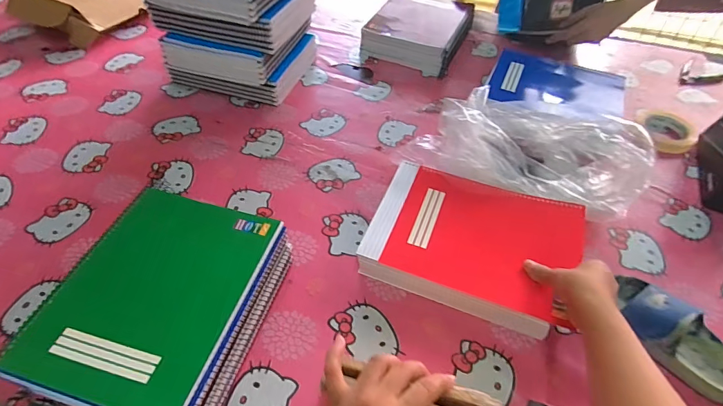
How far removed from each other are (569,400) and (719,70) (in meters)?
0.982

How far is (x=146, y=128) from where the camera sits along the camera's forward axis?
75.4 cm

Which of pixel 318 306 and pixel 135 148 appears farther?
pixel 135 148

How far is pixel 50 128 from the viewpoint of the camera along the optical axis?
748 millimetres

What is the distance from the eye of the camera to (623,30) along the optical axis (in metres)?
1.606

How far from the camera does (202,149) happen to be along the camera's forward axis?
2.364ft

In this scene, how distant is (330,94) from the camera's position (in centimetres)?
84.8

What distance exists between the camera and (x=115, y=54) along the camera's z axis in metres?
0.911

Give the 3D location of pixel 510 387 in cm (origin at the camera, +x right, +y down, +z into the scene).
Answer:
(17.4, 21.5, 46.4)

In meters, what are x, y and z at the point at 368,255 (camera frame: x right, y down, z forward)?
(0.010, 0.070, 0.533)

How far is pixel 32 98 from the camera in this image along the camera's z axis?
2.616 feet

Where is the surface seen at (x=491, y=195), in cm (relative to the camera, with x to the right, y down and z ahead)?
(20.1, -1.2, 61.1)

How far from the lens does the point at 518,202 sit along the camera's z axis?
0.603 metres

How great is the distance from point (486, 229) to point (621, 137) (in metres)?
0.293

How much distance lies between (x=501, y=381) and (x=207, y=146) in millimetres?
605

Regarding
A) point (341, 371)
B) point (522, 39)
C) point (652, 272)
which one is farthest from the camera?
point (522, 39)

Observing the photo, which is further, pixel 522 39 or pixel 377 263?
pixel 522 39

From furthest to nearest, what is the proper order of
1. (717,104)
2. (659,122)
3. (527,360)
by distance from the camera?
1. (717,104)
2. (659,122)
3. (527,360)

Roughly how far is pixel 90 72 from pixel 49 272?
53.0cm

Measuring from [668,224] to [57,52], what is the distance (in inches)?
50.46

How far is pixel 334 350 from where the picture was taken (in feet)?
1.196

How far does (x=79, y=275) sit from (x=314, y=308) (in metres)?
0.273

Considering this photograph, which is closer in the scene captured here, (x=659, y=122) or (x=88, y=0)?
(x=659, y=122)
